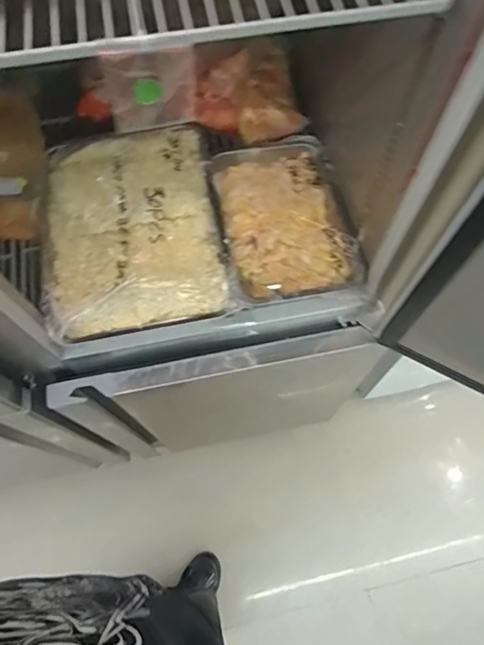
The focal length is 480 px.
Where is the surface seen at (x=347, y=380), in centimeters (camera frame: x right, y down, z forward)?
(32.8, 17.9, 148.2)

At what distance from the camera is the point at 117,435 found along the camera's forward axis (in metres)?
1.428

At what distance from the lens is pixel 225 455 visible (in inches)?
59.20

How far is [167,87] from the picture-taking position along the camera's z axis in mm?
413

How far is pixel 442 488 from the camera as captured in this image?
5.220 feet

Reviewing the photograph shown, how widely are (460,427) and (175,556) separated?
100.9 cm

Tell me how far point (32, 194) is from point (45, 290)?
0.601 ft

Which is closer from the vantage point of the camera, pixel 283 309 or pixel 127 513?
pixel 283 309

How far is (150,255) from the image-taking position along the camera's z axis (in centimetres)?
75.2

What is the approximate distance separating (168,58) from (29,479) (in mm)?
1366

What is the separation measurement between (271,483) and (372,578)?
41.3 cm

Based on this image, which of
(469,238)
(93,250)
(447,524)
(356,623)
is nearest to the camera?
(469,238)

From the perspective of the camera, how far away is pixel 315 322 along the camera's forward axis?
32.28 inches

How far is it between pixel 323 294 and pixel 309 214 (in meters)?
0.150

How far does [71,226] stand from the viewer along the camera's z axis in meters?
0.757

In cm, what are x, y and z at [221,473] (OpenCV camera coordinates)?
(-6.1, 46.5, 149.7)

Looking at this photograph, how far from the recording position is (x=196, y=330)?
0.765 metres

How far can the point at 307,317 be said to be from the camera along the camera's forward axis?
0.801 m

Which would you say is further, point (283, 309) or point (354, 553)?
point (354, 553)

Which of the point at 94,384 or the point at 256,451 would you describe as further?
the point at 256,451

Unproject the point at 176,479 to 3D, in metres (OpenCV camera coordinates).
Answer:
(-0.197, 0.474, 1.474)

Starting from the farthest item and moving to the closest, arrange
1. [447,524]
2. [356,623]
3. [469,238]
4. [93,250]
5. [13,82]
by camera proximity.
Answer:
1. [447,524]
2. [356,623]
3. [13,82]
4. [93,250]
5. [469,238]

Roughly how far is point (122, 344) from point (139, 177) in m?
0.272
